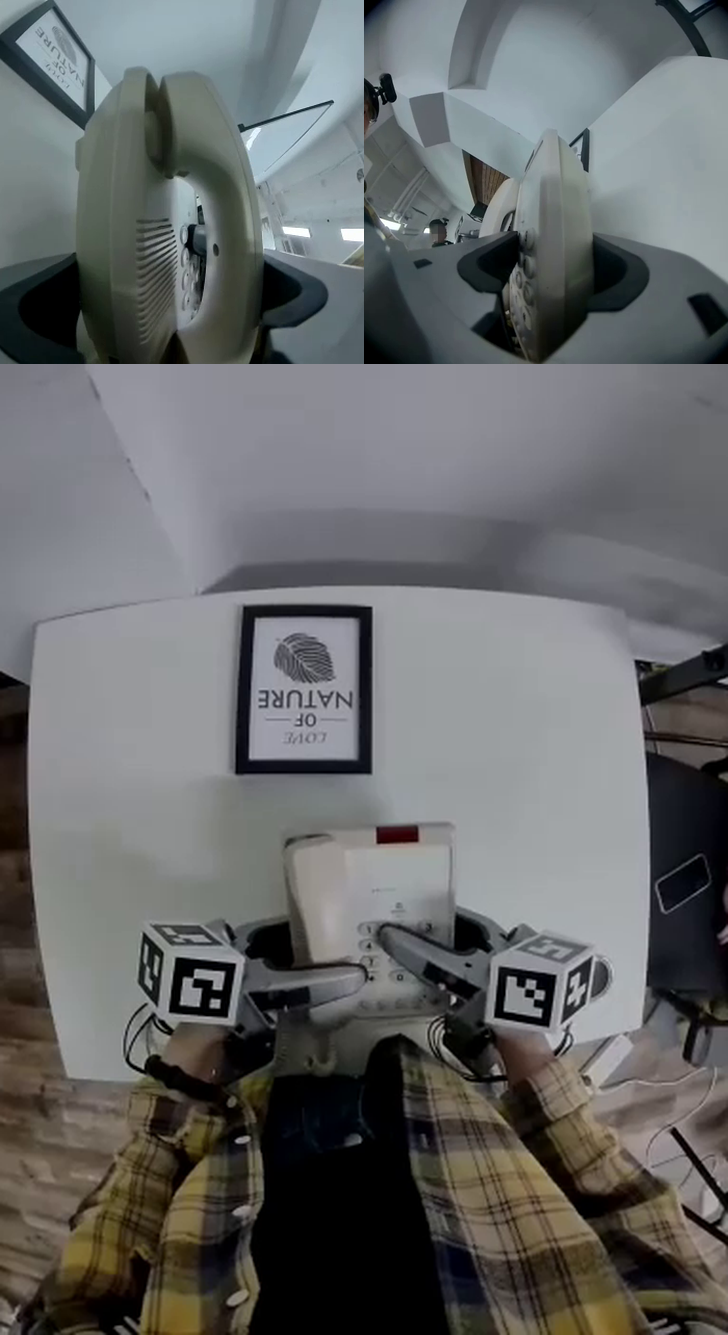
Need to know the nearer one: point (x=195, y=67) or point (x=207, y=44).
point (x=207, y=44)
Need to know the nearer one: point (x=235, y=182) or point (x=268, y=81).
point (x=235, y=182)
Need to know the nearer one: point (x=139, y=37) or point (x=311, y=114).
point (x=139, y=37)
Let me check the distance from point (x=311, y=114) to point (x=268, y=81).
288 mm
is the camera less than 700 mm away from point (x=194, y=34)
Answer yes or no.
yes
